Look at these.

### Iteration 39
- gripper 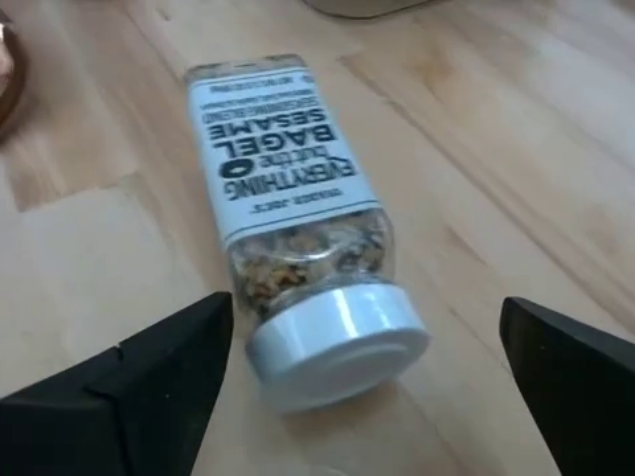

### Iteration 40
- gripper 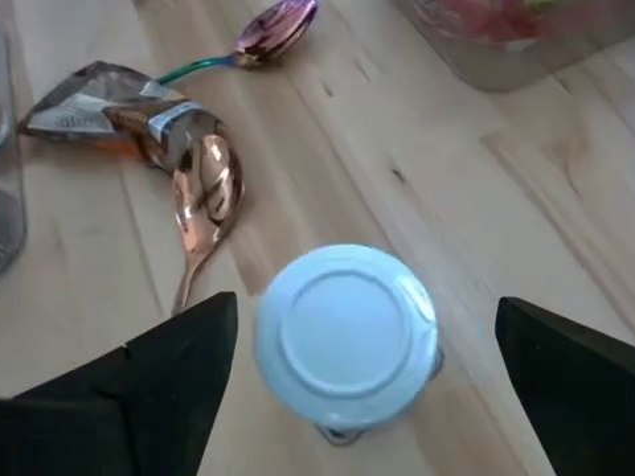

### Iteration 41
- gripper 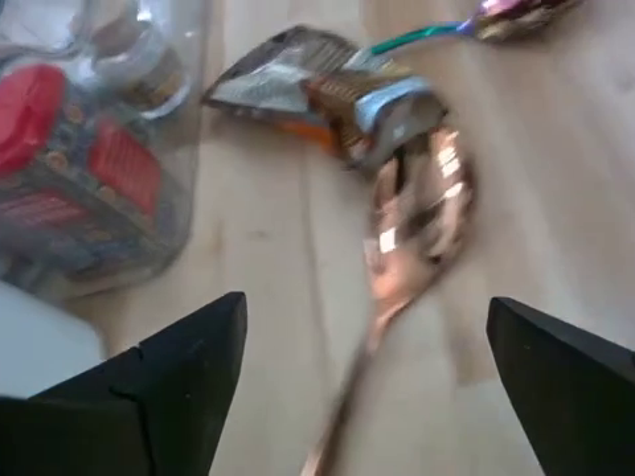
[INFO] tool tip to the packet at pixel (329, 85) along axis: 95 mm.
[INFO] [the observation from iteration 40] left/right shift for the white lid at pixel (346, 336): Left by 6 mm.
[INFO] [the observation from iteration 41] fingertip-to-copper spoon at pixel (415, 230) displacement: Right by 20 mm, then up by 5 mm, then forward by 50 mm.
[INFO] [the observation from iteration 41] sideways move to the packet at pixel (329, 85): Left by 11 mm.
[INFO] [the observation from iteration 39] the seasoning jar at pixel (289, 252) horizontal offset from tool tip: Left by 20 mm.
